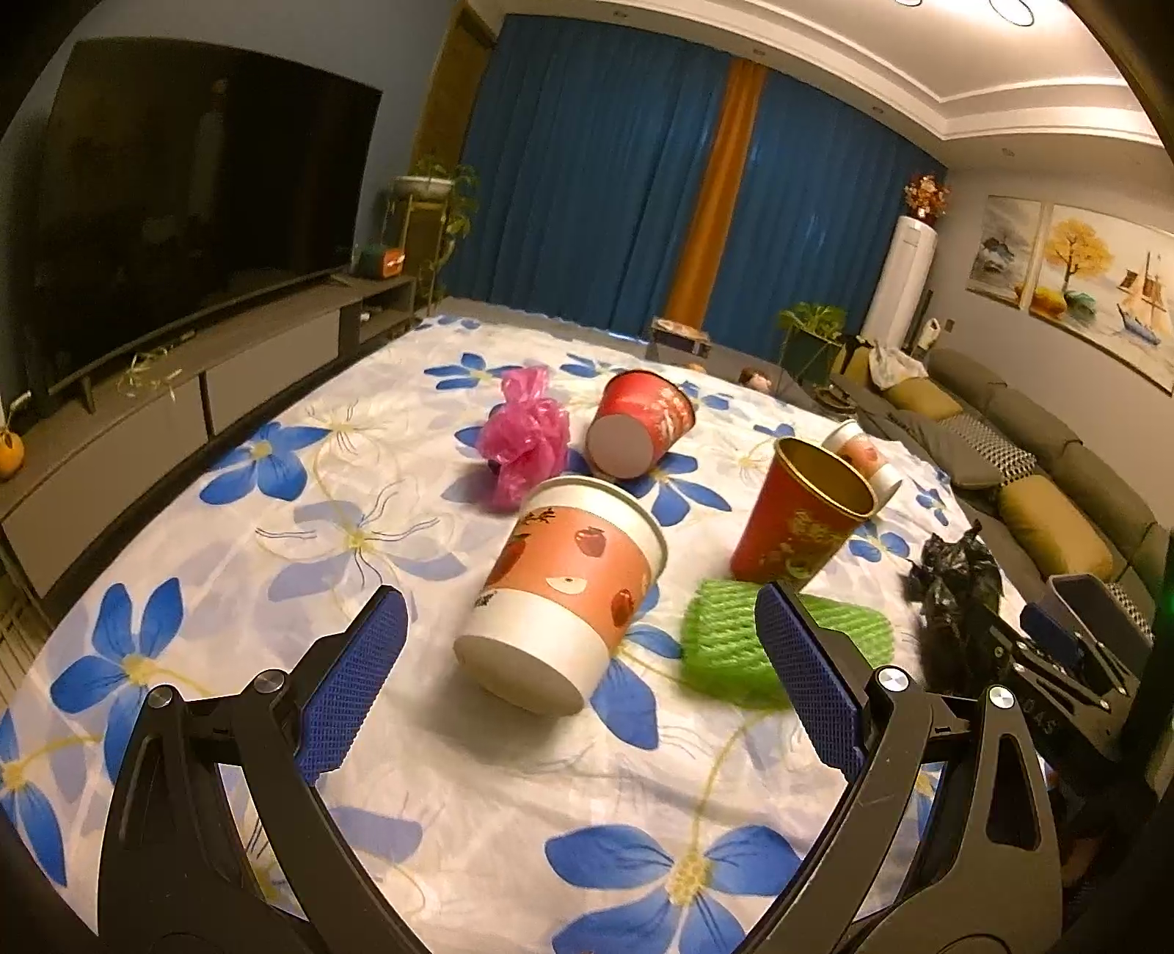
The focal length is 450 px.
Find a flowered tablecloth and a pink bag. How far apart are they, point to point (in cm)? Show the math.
Flowered tablecloth: pixel (412, 793), depth ≈ 11.8 cm
Pink bag: pixel (525, 441), depth ≈ 26.2 cm
Offset in the image plane ≈ 13.3 cm
Depth offset = 26.2 - 11.8 = 14.4 cm
Distance = √(offset in the image plane² + depth offset²) = √(13.3² + 14.4²) = 19.6 cm
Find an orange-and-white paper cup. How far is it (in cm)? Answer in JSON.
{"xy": [566, 588], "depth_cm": 15.2}
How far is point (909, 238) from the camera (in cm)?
231.2
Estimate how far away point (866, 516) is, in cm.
20.1
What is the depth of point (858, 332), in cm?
295.3
